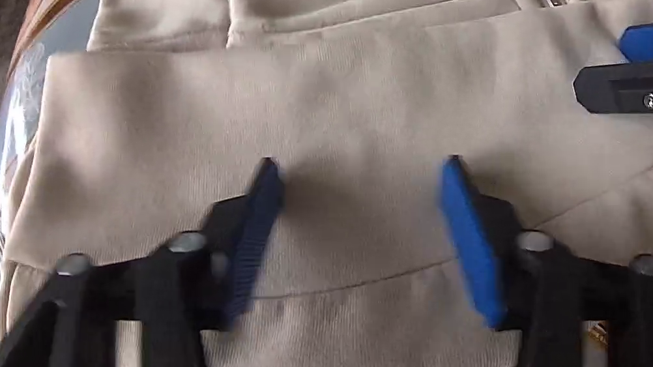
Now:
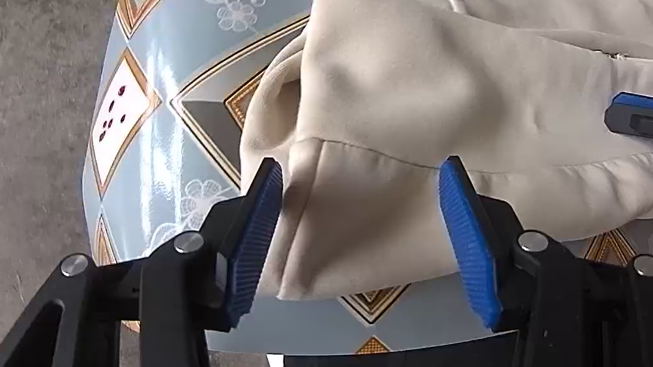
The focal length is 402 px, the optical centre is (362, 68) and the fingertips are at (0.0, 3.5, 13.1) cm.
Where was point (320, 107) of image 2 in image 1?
[20, 224]
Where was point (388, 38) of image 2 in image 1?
[106, 117]
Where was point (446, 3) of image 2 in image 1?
[222, 11]
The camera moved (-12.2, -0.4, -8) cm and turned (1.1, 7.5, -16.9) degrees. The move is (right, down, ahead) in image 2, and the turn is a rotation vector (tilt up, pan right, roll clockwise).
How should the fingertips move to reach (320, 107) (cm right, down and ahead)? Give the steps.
Match in image 1: (20, 224)
Lens distortion: too large to triangulate
Depth by eye ≈ 15.7 cm
Right of the camera = (x - centre x) · depth / focal length = (320 - 362) · 15.7 / 402 = -1.6 cm
Down from the camera = (y - centre y) · depth / focal length = (107 - 68) · 15.7 / 402 = 1.5 cm
From the fingertips = (right, down, depth) - fingertips = (-1.6, 1.5, 15.7) - (0.0, 3.5, 13.1) = (-1.6, -2.0, 2.6) cm
Would closing now pinch that exact spot? no
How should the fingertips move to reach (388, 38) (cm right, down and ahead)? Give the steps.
Match in image 1: (106, 117)
Lens distortion: too large to triangulate
Depth by eye ≈ 19.0 cm
Right of the camera = (x - centre x) · depth / focal length = (388 - 362) · 19.0 / 402 = 1.2 cm
Down from the camera = (y - centre y) · depth / focal length = (38 - 68) · 19.0 / 402 = -1.4 cm
From the fingertips = (right, down, depth) - fingertips = (1.2, -1.4, 19.0) - (0.0, 3.5, 13.1) = (1.2, -4.9, 5.9) cm
Would closing now pinch that exact spot? no
